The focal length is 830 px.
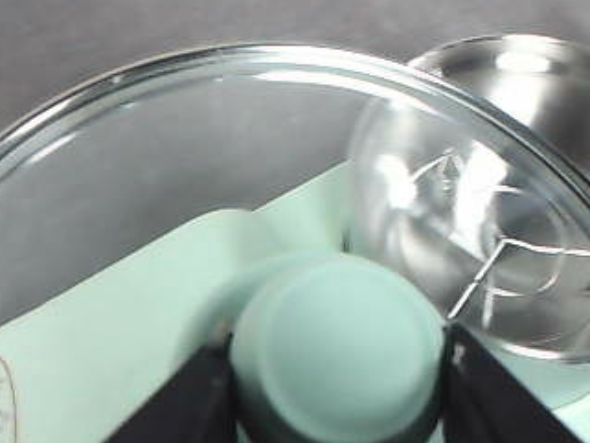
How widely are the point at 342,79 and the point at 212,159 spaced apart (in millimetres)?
34

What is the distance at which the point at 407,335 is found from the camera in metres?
0.113

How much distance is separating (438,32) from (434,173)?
0.396 m

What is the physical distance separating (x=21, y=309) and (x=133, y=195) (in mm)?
31

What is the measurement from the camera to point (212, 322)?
13.5cm

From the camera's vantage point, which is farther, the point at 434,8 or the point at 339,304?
the point at 434,8

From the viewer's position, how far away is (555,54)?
1.226 ft

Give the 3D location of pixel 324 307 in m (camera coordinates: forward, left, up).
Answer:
(0.116, -0.004, -0.012)

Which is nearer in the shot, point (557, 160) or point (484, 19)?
point (557, 160)

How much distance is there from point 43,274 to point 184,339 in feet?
0.118

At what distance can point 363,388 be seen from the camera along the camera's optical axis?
109 millimetres

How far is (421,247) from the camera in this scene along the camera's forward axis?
0.631 ft

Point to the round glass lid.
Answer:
(272, 322)

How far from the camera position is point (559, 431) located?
9.0 centimetres

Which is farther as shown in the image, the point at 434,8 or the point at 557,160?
the point at 434,8

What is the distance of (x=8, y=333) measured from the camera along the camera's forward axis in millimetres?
158

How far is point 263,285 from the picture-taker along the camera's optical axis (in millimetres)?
122

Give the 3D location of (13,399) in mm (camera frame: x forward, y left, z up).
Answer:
(153, 49, -31)
